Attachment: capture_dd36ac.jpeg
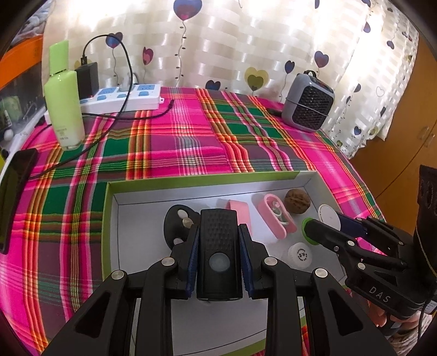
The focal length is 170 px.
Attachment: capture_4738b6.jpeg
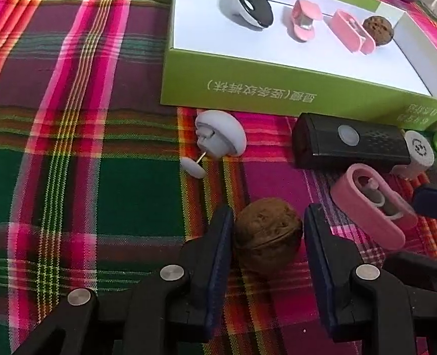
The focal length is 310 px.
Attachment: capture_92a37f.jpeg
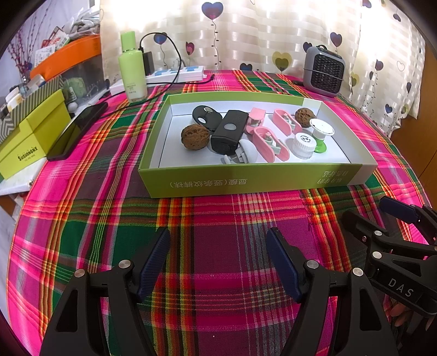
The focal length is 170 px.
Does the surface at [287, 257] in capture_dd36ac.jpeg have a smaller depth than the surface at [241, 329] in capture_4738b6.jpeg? No.
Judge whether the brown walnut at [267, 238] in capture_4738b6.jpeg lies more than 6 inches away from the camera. No.
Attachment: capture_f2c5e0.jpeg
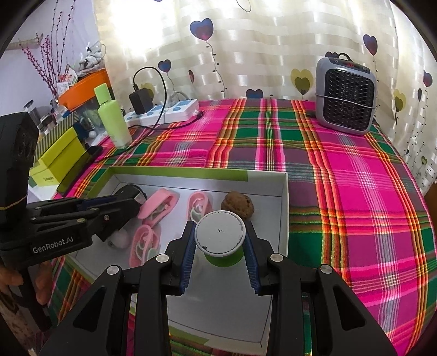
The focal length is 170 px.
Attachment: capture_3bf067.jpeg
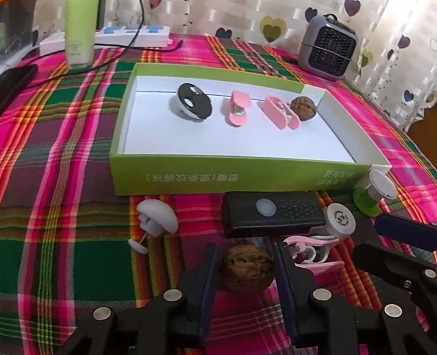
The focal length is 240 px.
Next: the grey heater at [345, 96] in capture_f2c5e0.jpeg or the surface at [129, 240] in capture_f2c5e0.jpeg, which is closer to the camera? The surface at [129, 240] in capture_f2c5e0.jpeg.
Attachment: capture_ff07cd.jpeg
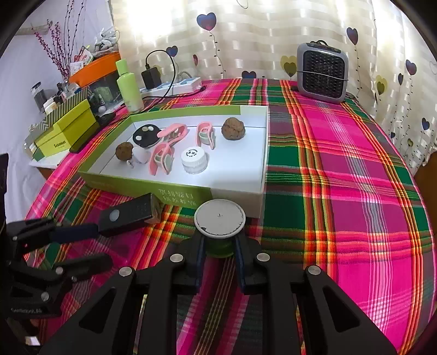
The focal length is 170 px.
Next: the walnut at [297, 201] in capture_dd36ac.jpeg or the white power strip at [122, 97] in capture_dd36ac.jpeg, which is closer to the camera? The walnut.
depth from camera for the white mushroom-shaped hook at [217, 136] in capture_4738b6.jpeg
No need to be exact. 5 inches.
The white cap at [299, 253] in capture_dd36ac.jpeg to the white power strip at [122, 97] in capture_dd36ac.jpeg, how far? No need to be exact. 13 inches.
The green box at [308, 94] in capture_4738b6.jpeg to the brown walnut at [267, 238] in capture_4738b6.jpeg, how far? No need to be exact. 3 inches.
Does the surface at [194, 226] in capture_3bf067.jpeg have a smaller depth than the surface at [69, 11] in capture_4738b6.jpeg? Yes.
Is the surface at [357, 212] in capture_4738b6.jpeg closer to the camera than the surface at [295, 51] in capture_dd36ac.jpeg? Yes.
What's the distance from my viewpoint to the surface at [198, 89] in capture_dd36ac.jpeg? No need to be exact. 14 inches.
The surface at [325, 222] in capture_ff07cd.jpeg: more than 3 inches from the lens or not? Yes.
